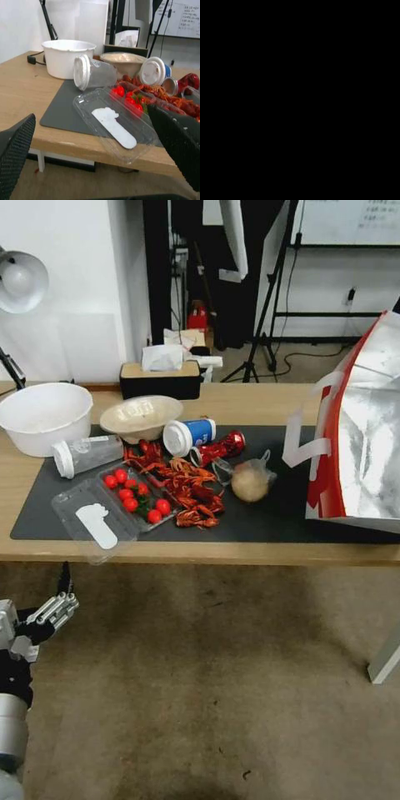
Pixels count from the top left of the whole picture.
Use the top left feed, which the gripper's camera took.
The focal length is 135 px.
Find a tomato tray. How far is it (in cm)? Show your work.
Position in the image: (117, 122)
Edge pixels: (94, 90), (143, 154)
Size in pixels = √((143 − 94)² + (154 − 90)²) = 81 px
True size ≈ 19.0 cm
Depth = focal length × true size ÷ size in pixels = 135 × 19.0 ÷ 81 = 31.7 cm
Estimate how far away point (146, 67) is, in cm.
47.6
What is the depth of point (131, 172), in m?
1.17
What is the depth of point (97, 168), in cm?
116.9
